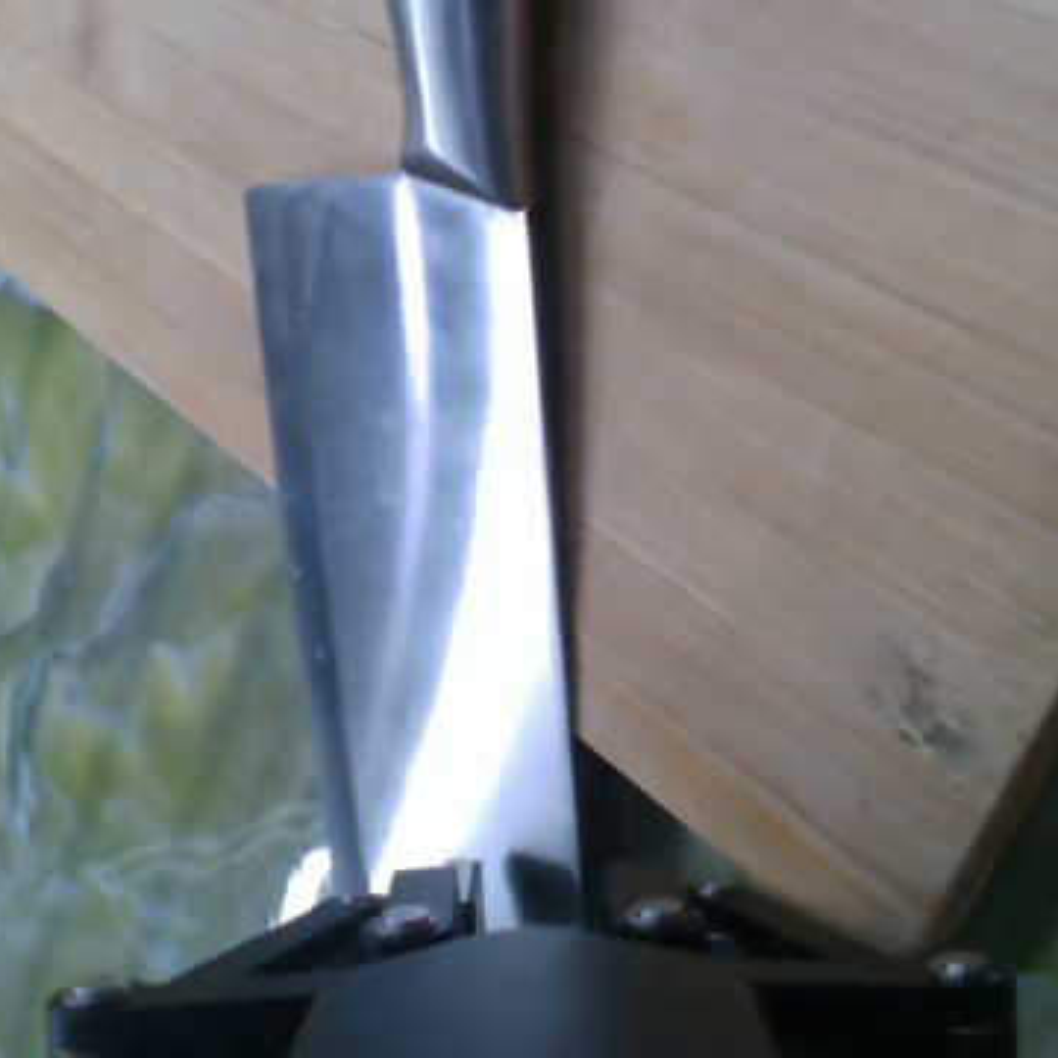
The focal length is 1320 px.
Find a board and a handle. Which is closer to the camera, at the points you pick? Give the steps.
Board: at (947, 224), depth: about 18.8 cm
Handle: at (471, 148), depth: about 21.6 cm
Compare the depths: 18.8 < 21.6
Closer: board
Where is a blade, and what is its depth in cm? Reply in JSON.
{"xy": [392, 265], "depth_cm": 22.4}
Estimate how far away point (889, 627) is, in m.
0.20
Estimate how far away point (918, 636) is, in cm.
19.7
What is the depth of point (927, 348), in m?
0.19
